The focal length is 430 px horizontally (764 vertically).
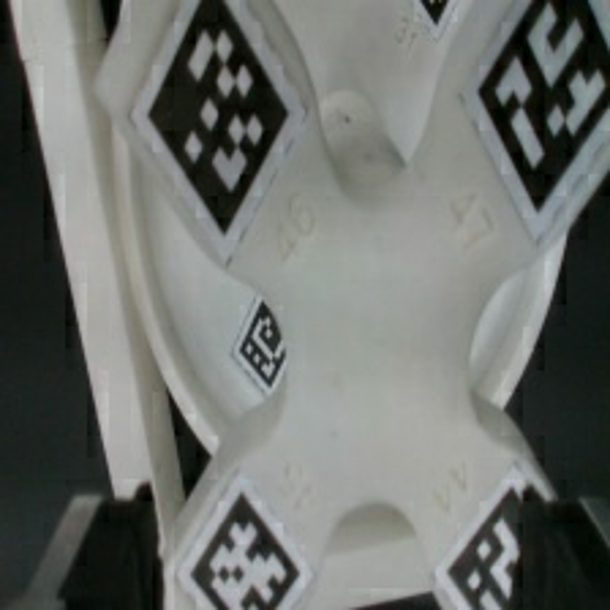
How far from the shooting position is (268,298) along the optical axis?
90 mm

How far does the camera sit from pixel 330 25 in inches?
7.40

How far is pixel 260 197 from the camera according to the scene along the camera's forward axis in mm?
86

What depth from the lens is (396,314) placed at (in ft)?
0.30

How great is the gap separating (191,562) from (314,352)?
0.04m

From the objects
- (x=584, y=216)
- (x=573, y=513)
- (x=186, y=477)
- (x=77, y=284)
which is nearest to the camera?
(x=573, y=513)

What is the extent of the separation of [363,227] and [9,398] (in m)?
0.22

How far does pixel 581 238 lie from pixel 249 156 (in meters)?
0.19

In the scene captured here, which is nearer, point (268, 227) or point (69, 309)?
point (268, 227)

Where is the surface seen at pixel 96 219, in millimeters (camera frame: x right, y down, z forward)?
(-88, -19, 178)

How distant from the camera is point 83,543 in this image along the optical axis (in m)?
0.07

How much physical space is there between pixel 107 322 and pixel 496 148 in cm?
16.4

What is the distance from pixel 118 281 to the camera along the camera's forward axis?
0.609 feet

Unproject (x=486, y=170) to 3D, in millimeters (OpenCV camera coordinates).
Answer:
(34, -14, 84)

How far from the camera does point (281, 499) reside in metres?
0.10

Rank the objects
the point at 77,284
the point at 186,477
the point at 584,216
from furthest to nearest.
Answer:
the point at 186,477
the point at 584,216
the point at 77,284

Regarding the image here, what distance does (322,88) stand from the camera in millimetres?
193

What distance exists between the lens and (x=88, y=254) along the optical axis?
0.595 ft

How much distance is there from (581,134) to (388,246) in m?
0.04

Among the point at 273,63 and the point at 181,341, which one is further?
the point at 181,341

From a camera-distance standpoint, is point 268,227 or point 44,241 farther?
point 44,241

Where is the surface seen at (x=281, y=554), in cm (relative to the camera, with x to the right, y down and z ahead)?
(-0.7, 3.5, 10.4)

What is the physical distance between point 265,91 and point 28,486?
0.23 metres
